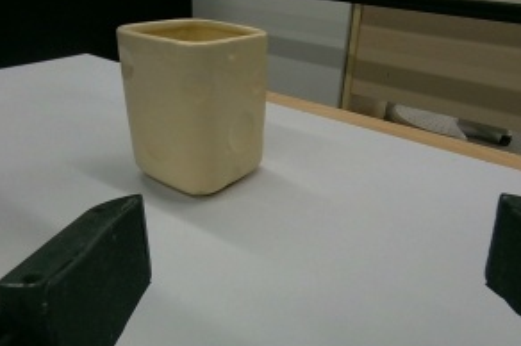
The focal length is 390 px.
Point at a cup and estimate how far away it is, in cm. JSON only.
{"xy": [193, 102], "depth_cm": 23.8}
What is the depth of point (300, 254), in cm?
23.7
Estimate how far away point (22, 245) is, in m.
0.228
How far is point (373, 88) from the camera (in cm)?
149.5
